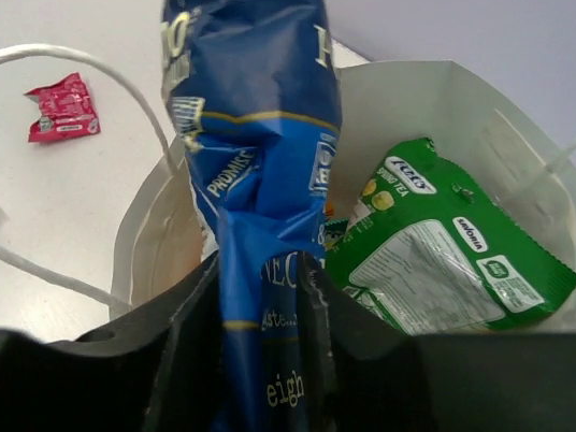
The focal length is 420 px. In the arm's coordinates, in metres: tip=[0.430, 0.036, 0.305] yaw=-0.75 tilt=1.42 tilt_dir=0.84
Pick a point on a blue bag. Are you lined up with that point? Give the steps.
Blue bag: pixel (252, 92)
Spot straight below the gripper: (262, 261)
Gap right in the image ≈ 0.001 m
Gap up in the image ≈ 0.025 m
Image right, in the arm's axes = (cos(yaw), sin(yaw)) = (cos(-0.75), sin(-0.75)) = (0.732, -0.682)
Image up, in the arm's axes = (-sin(yaw), cos(yaw)) = (0.682, 0.732)
Move = gap right × image right + gap up × image up = 0.001 × (0.732, -0.682) + 0.025 × (0.682, 0.732) = (0.018, 0.018) m
Goal = tip + move = (0.430, 0.036) + (0.018, 0.018) = (0.448, 0.054) m
Distance to move = √(0.018² + 0.018²) = 0.025 m
Lined up (within 0.02 m)? 0.025 ≥ 0.02, so no
